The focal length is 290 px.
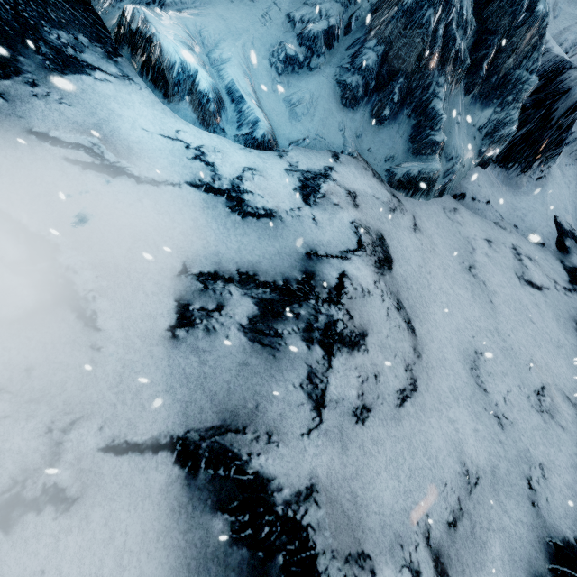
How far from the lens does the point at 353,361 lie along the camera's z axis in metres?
3.84

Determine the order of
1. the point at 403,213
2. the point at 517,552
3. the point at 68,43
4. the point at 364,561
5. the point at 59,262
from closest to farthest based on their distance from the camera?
the point at 364,561, the point at 59,262, the point at 517,552, the point at 68,43, the point at 403,213

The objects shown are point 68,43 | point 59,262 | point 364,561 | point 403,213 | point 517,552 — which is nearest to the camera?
point 364,561

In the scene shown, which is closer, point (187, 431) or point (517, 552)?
point (187, 431)

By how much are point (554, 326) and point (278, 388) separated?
795 centimetres

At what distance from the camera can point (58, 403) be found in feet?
8.64

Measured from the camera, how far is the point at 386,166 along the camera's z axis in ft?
23.2

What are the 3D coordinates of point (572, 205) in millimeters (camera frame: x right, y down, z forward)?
(11331, -3322, 11492)

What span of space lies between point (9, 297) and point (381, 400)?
4412 millimetres

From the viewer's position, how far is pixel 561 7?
1213 cm

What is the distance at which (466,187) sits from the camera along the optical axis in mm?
8773

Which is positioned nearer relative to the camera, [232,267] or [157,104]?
[232,267]

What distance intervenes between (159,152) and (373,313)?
165 inches

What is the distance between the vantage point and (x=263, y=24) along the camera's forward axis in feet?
20.2

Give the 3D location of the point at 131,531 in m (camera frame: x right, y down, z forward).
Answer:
(-1.32, 2.04, 2.43)

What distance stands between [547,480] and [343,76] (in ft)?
28.3

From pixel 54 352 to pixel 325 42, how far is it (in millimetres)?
7688

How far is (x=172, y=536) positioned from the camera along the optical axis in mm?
2488

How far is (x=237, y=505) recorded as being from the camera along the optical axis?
2.68 metres

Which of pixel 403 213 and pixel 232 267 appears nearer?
pixel 232 267

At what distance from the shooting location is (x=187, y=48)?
506 centimetres

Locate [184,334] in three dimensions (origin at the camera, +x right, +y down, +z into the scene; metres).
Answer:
(-1.20, 0.53, 3.32)

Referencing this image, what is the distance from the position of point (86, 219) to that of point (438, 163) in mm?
7580
